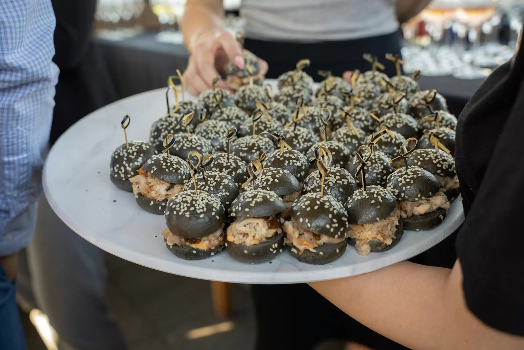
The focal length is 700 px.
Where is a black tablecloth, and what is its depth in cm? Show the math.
Pixel: (164, 62)
Edge pixels: (104, 56), (473, 91)
Span in pixels = √((473 − 104)² + (91 − 56)²) = 371 px
Real span ≈ 86.1 cm
Distance = focal length × real span ÷ span in pixels = 700 × 86.1 ÷ 371 = 162.5 cm
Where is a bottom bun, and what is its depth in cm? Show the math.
Pixel: (320, 253)
Edge pixels: (291, 254), (345, 251)
Span in pixels = √((345 − 291)² + (254 − 251)²) = 54 px
Real span ≈ 4.8 cm
Distance = focal length × real span ÷ span in pixels = 700 × 4.8 ÷ 54 = 62.2 cm
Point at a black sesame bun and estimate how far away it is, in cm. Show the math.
Pixel: (165, 174)
Edge pixels: (146, 211), (174, 156)
Span in pixels = √((174 − 146)² + (211 − 156)²) = 62 px
Real span ≈ 6.2 cm
Distance = focal length × real span ÷ span in pixels = 700 × 6.2 ÷ 62 = 70.0 cm
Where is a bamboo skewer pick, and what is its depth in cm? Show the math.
Pixel: (323, 163)
Edge pixels: (322, 196), (323, 144)
Span in pixels = √((323 − 322)² + (196 − 144)²) = 52 px
Real span ≈ 5.0 cm
Distance = focal length × real span ÷ span in pixels = 700 × 5.0 ÷ 52 = 67.3 cm
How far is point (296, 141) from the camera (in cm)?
78.8
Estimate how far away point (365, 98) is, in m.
0.938
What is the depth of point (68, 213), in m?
0.676
